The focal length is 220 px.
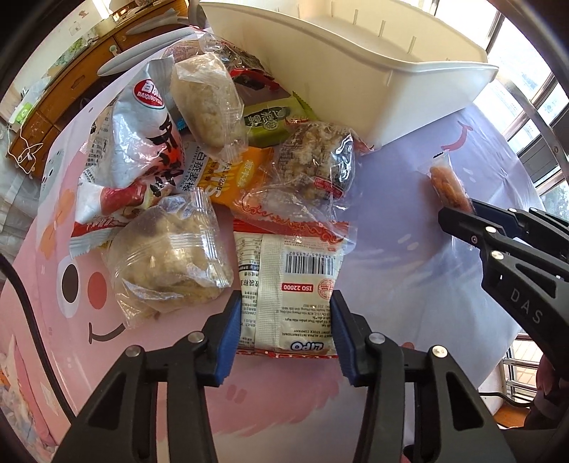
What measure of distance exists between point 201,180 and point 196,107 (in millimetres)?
51

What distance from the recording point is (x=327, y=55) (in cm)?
8.6

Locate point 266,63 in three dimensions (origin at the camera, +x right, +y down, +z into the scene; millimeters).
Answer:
(-16, -165, 153)

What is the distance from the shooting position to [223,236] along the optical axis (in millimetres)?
141

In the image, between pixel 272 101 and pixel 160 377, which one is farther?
pixel 272 101

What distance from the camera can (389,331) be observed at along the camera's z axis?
120 mm

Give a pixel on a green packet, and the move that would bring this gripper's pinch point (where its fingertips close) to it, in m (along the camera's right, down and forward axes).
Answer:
(270, 123), offset (-0.009, -0.121, 0.013)

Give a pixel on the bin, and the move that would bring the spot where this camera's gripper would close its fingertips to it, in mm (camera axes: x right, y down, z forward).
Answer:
(391, 89), offset (54, -110, -51)

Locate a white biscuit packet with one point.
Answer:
[288,281]

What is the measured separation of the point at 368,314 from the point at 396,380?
0.073m

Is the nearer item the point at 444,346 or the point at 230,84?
the point at 230,84

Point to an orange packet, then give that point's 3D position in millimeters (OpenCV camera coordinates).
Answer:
(245, 177), at (-23, -39, 129)

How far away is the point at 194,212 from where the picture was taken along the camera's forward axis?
0.118m

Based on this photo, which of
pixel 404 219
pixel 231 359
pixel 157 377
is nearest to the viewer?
pixel 157 377

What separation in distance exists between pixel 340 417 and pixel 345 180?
0.509ft

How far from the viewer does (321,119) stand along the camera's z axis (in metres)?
0.148

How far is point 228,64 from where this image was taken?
119 mm

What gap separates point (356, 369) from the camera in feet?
0.212

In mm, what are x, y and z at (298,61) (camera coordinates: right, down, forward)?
(11, -124, 113)

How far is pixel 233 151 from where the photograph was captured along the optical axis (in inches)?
4.54

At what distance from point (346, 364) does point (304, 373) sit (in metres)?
0.055
